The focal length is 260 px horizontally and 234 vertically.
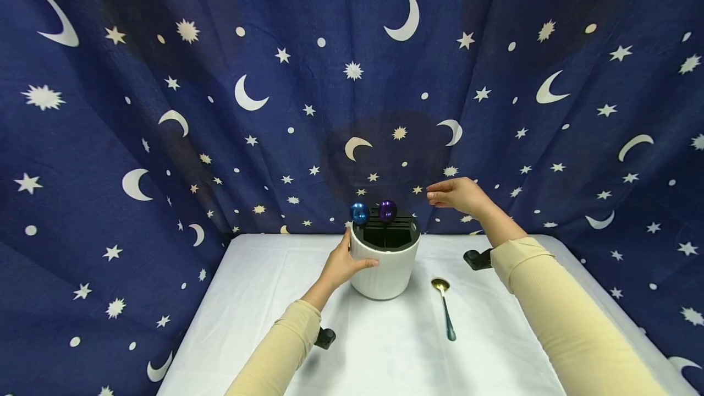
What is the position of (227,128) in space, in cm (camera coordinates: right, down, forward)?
(-24.1, -16.2, 54.5)

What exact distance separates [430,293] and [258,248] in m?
0.497

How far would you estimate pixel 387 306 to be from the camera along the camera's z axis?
0.610m

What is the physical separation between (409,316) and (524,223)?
0.472 m

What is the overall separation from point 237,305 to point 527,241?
2.025 ft

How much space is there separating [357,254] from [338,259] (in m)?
0.054

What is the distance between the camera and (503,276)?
0.352 metres

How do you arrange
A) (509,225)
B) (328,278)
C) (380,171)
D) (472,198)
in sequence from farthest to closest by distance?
(380,171) → (328,278) → (472,198) → (509,225)

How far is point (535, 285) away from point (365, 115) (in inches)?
15.86

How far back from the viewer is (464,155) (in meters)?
0.559

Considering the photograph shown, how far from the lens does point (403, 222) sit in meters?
0.556

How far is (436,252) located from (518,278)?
1.371 feet

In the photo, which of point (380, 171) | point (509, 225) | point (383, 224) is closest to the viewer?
point (509, 225)

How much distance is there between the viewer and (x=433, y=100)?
51.2 cm

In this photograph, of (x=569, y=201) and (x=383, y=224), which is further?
(x=569, y=201)

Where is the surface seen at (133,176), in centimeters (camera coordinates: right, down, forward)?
(-35.9, -4.0, 44.5)

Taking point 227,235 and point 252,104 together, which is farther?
point 227,235

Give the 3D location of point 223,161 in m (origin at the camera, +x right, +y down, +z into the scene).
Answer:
(-0.290, -0.099, 0.632)

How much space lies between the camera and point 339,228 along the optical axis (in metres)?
0.760

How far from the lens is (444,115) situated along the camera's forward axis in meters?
0.533

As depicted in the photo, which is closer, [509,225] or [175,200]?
[509,225]

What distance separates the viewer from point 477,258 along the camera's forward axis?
40.7 centimetres

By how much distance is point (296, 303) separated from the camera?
0.428 meters
